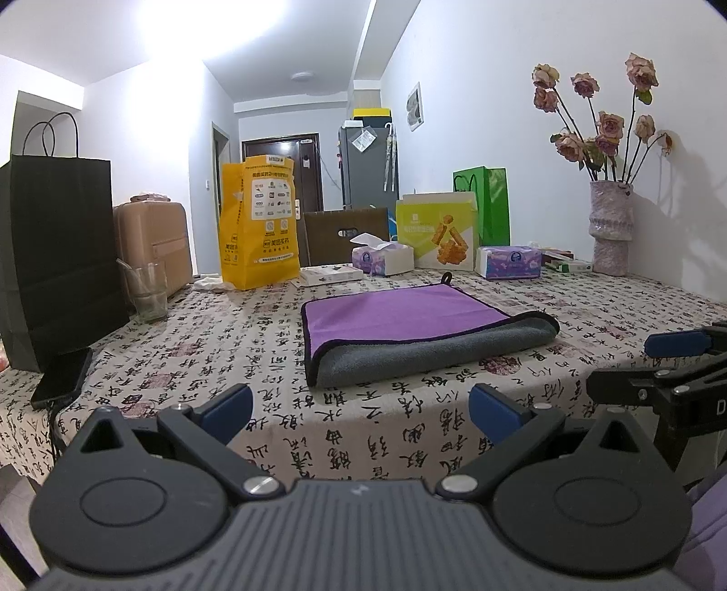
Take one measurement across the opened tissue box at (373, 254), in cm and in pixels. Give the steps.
Actual size ≈ 16.6 cm
Opposite edges: (352, 249), (414, 266)
Apparent size = √((414 - 352)² + (266 - 249)²) = 64 px
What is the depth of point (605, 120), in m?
0.525
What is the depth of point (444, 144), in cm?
202.7
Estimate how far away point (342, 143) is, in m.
3.231
